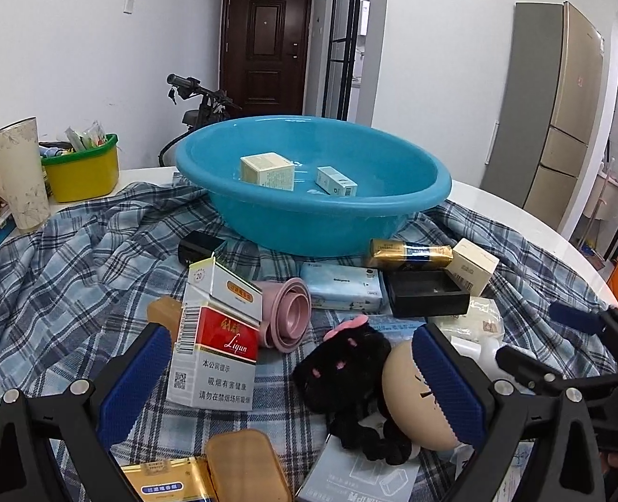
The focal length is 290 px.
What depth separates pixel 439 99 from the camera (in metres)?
1.431

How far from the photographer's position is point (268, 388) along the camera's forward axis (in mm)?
189

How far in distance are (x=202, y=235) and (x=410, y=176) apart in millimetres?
289

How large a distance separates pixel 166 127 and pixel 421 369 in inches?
77.28

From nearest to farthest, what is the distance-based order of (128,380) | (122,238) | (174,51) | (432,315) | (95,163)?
1. (128,380)
2. (432,315)
3. (122,238)
4. (95,163)
5. (174,51)

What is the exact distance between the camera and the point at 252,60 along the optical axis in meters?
3.294

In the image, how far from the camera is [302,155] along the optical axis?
477mm

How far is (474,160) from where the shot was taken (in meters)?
1.696

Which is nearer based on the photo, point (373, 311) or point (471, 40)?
point (373, 311)

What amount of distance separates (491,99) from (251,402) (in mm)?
2076

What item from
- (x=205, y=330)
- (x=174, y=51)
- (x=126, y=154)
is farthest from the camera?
(x=174, y=51)

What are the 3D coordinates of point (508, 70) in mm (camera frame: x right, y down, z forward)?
(1346, -1157, 1283)

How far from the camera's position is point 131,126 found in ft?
3.547

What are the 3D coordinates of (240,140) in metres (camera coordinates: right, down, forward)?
(-0.106, -0.172, 0.420)

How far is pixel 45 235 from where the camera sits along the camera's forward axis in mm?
247

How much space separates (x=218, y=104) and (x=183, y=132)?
48.58 inches

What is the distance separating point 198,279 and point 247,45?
13.678 feet

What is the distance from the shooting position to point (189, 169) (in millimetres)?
246

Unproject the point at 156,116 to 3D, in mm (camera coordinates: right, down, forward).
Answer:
(-887, -787, 1395)

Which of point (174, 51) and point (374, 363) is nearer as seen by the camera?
point (374, 363)

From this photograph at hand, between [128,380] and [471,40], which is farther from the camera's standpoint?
[471,40]

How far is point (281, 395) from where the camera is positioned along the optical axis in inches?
7.32

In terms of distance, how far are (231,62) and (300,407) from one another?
13.871 feet
